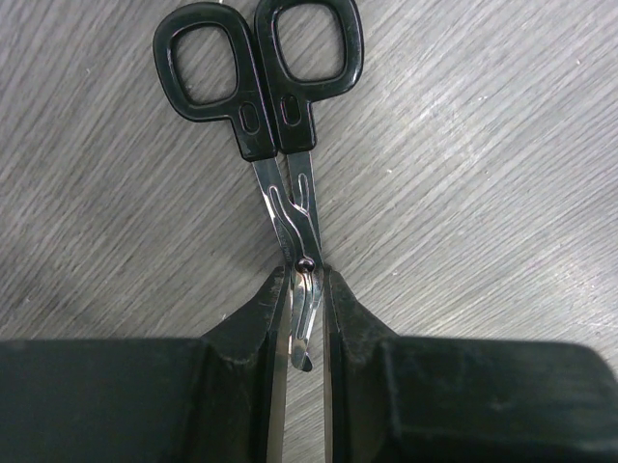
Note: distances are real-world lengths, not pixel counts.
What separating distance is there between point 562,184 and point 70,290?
198mm

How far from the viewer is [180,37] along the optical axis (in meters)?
0.11

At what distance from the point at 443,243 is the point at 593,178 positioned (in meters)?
0.05

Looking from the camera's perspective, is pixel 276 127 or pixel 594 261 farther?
pixel 594 261

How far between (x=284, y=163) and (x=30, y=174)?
93mm

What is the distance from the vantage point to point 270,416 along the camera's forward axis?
7.2 cm

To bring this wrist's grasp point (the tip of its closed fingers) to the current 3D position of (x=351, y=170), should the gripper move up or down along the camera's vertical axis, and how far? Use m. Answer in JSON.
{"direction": "up", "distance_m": 0.039}

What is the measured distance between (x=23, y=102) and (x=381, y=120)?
119 mm

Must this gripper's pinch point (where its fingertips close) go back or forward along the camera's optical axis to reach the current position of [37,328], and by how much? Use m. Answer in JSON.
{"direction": "forward", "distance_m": 0.022}

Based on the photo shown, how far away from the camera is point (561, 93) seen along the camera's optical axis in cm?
11.7

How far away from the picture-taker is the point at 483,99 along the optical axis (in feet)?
0.39

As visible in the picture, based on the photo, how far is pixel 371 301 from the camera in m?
0.16

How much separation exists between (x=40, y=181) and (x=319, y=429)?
0.17m

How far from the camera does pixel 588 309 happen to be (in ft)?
0.51

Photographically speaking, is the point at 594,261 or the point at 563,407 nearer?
the point at 563,407

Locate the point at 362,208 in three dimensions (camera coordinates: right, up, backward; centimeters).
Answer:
(1.9, 0.9, -13.8)

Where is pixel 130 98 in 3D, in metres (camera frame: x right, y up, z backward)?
(-0.058, 0.044, -0.123)

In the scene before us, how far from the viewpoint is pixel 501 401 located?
0.03 meters

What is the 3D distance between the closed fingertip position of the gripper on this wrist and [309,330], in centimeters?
2.7

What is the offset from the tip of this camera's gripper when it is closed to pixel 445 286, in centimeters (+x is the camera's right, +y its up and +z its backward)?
(5.7, -0.5, -0.3)

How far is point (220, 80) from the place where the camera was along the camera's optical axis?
0.12 m

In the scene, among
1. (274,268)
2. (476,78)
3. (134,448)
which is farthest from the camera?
(274,268)

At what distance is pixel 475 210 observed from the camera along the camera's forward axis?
0.14 m

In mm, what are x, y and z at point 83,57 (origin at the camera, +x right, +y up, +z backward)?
(-71, 55, -117)

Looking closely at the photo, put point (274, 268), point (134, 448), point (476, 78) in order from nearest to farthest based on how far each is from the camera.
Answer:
point (134, 448)
point (476, 78)
point (274, 268)

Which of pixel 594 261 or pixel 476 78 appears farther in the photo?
pixel 594 261

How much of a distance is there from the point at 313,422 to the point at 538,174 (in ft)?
0.51
